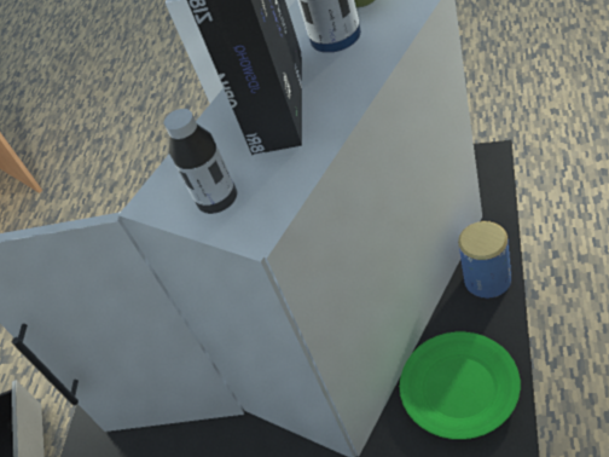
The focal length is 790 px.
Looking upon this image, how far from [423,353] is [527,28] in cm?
176.8

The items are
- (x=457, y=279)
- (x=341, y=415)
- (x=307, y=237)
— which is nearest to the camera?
(x=307, y=237)

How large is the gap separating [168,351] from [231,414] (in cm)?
19.8

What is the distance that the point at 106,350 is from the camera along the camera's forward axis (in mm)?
1088

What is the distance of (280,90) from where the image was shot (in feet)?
2.703

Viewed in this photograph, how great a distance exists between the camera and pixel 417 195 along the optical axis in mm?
1091

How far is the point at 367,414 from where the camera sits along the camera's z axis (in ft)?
3.718

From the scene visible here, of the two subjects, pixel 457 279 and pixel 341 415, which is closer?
pixel 341 415

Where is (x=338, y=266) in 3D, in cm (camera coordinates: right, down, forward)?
(4.1, 4.5, 93.7)

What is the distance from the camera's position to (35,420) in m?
2.045

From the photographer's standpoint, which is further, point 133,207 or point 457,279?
point 457,279

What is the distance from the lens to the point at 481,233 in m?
1.204

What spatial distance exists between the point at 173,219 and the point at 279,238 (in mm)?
133

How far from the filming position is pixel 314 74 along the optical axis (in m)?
0.964

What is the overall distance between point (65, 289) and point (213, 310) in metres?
0.188

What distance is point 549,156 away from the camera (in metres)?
2.256

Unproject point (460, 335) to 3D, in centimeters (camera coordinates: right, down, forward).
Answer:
(24.0, 16.4, 120.8)
